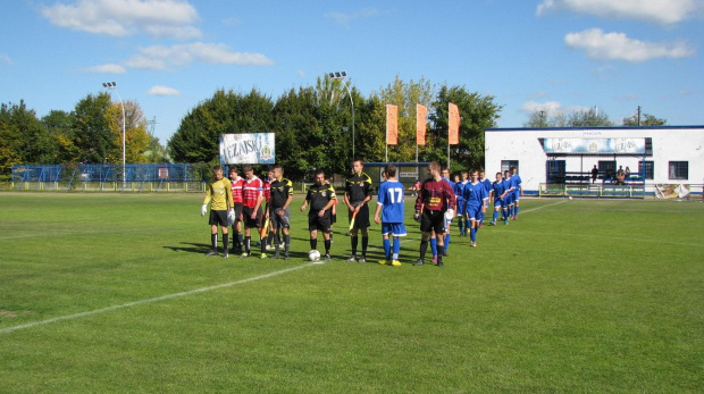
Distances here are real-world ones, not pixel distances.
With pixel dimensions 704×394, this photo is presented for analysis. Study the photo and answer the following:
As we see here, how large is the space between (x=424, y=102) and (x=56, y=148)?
47150 mm

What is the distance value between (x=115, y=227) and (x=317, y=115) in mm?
44118

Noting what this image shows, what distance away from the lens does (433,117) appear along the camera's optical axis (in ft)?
226

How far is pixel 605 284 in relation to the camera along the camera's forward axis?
9.57 m

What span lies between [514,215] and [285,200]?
12994mm

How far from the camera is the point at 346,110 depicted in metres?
62.0

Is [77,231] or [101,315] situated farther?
[77,231]

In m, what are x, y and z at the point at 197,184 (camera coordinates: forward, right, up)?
(58.59, -14.97, 1.21)

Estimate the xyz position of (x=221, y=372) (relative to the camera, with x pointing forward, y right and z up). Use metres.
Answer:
(5.28, -1.13, -1.53)

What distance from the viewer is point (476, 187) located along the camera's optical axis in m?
15.8

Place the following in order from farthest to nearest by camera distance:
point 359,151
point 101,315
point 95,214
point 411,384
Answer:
1. point 359,151
2. point 95,214
3. point 101,315
4. point 411,384

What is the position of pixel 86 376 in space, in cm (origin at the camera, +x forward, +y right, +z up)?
(520, -227, -154)

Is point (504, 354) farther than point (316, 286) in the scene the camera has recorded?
No

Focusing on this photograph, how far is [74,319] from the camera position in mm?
7152

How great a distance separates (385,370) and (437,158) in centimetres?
6058

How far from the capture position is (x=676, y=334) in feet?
21.4

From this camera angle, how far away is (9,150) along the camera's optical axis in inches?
2891

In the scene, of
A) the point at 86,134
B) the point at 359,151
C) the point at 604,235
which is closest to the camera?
the point at 604,235

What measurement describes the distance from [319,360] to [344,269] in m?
5.52

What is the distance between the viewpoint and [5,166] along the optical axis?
240 ft

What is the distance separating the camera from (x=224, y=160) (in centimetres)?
5494

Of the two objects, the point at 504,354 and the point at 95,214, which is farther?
the point at 95,214

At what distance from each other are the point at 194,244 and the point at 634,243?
1101 centimetres
